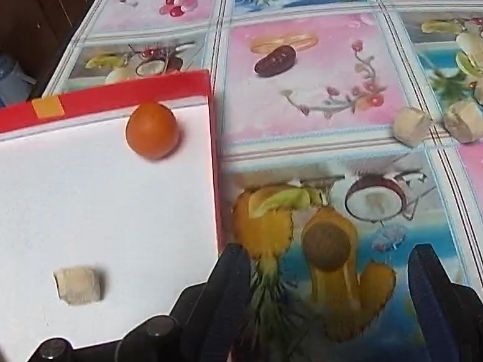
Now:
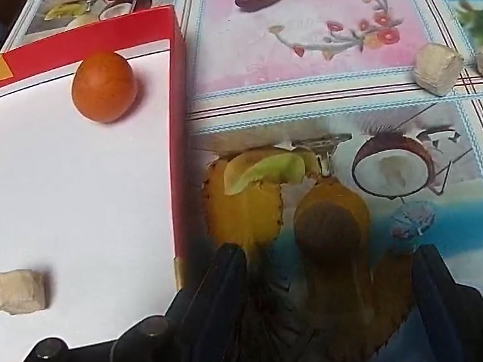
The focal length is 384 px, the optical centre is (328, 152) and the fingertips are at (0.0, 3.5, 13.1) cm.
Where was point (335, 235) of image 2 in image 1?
[332, 248]
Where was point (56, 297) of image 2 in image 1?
[109, 291]
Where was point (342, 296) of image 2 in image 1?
[337, 292]
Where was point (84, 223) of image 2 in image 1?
[136, 235]
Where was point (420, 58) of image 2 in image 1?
[398, 118]
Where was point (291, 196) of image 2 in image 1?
[300, 220]
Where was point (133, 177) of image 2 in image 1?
[177, 202]
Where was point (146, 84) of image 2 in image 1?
[185, 131]
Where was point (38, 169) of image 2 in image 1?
[92, 191]
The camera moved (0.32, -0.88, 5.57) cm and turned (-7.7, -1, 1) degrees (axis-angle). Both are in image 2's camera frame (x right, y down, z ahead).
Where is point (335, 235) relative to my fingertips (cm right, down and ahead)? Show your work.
Same point in image 1: (332, 248)
Lens distortion: small
With the camera's turn undone = (332, 248) rotated by (7.7, 1, -1) degrees = (340, 195)
Shift in y = 195 − 235 = -40 px
Pixels from centre = 195 − 152 = 43 px
Depth = (focal length × move down − pixels from centre × move ahead) / shift = (384 × (-0.88) − 43 × 5.57) / (-40) = (-337.92 − 239.51) / (-40) = -577.43 / (-40) = 14.4 cm
Right of the camera = (x − centre x) × depth / focal length = (335 − 328) × 14.4 / 384 = 0.3 cm
Down from the camera = (y − centre y) × depth / focal length = (235 − 152) × 14.4 / 384 = 3.1 cm
From the fingertips = (right, down, depth) − fingertips = (0.3, 3.1, 14.4) − (0.0, 3.5, 13.1) = (0.3, -0.4, 1.3) cm
Is that point where the fingertips would close? maybe
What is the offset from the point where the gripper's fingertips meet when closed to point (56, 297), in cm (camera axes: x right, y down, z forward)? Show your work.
Same point in image 1: (109, 291)
Lens distortion: too large to triangulate
Estimated depth ≈ 12.2 cm
Right of the camera ≈ -11.4 cm
Down from the camera ≈ 6.0 cm
From the fingertips = (right, down, depth) − fingertips = (-11.4, 6.0, 12.2) − (0.0, 3.5, 13.1) = (-11.4, 2.5, -0.9) cm
Is that point where the fingertips would close? no
